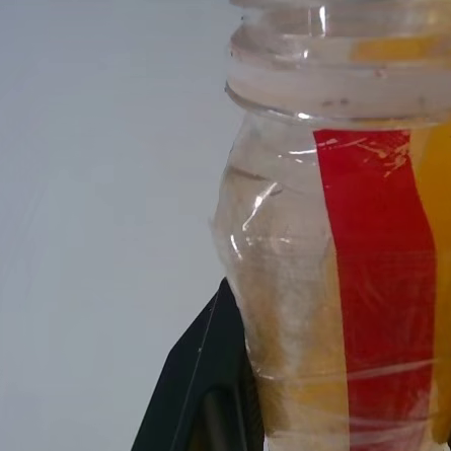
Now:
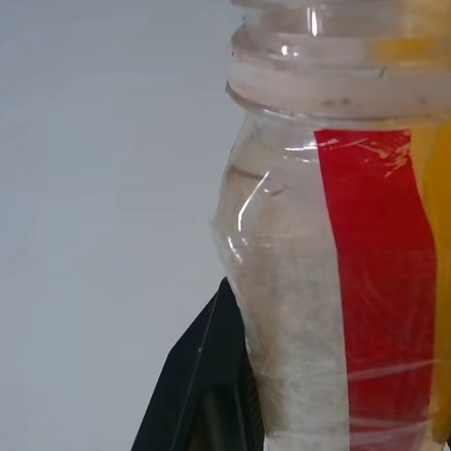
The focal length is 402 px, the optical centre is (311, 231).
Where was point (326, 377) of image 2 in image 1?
moved
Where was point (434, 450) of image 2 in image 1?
on the gripper
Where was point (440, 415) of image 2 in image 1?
on the gripper
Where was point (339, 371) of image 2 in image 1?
moved
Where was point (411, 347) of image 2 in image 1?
on the gripper
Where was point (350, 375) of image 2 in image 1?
moved
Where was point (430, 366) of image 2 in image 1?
on the gripper
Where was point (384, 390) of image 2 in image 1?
on the gripper
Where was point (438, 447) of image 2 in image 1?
on the gripper
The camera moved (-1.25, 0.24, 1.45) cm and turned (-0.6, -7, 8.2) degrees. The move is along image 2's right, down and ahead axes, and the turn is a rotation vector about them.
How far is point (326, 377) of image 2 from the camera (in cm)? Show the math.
Match in image 1: it moved, so can't triangulate
Estimated depth ≈ 6.4 cm
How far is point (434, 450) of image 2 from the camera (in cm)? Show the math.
Match in image 1: it moves with the camera, so can't triangulate
Estimated depth ≈ 7.2 cm
